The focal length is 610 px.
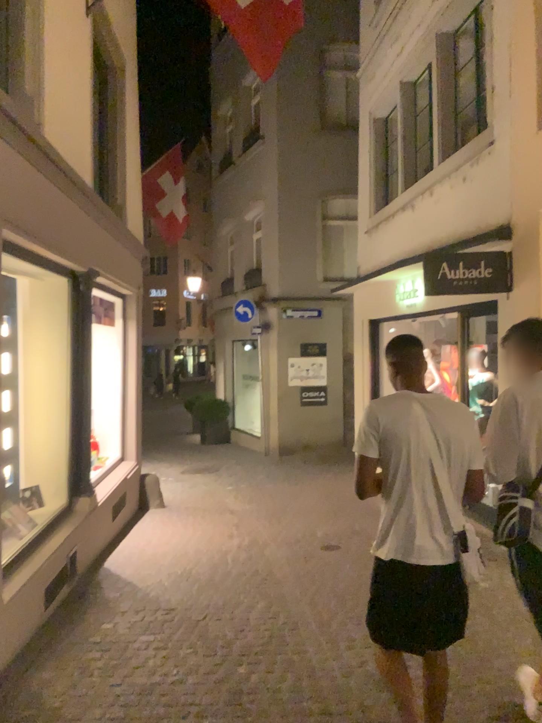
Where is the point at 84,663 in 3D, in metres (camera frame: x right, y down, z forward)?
(-1.03, 1.73, 3.37)

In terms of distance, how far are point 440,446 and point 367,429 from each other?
28 cm

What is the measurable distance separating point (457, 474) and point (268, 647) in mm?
1968

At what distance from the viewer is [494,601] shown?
4156mm

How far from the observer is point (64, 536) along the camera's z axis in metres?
4.61

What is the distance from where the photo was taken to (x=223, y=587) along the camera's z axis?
181 inches

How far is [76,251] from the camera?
185 inches

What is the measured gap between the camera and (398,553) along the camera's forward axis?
2328mm

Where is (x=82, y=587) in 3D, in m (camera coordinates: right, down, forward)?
(-1.40, 1.74, 4.50)

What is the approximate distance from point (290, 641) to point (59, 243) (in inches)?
121

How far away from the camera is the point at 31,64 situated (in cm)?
388

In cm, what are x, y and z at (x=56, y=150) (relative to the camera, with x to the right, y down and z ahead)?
(-154, -147, 436)

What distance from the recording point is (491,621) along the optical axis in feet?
12.7

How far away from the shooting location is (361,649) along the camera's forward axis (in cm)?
365

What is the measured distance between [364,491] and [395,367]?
1.73ft

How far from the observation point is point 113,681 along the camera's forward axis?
10.5 ft
